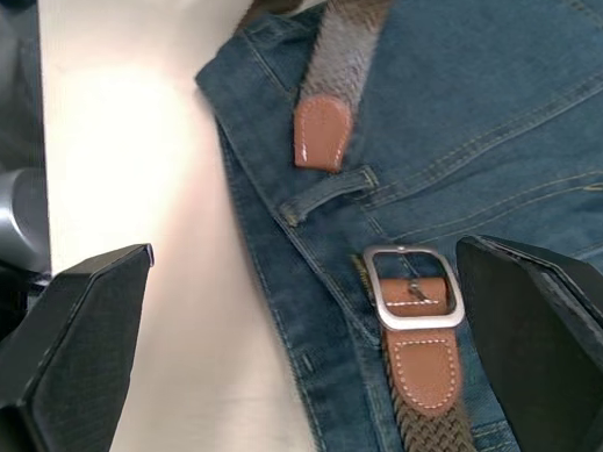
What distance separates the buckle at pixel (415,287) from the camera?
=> 21.5 cm
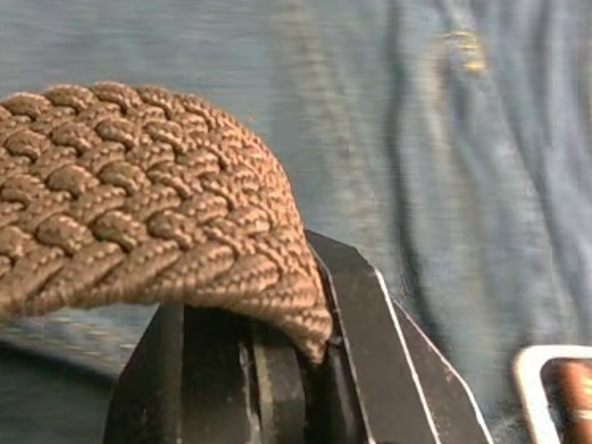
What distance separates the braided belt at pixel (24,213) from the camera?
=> 5.7 cm
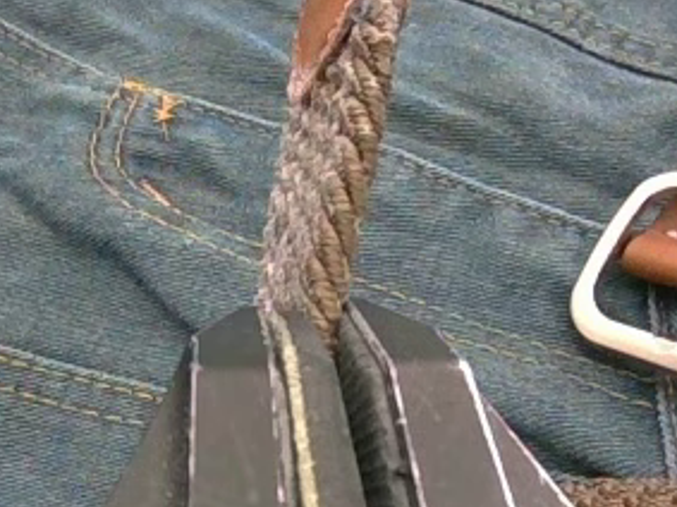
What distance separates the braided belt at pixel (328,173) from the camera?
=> 8.9 cm
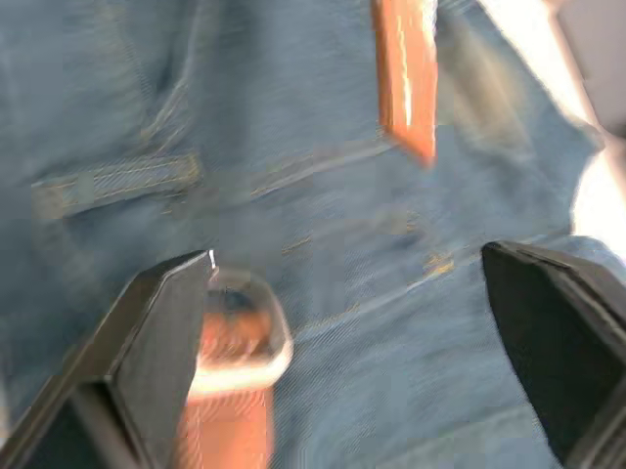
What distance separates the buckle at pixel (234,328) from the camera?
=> 13.4 cm
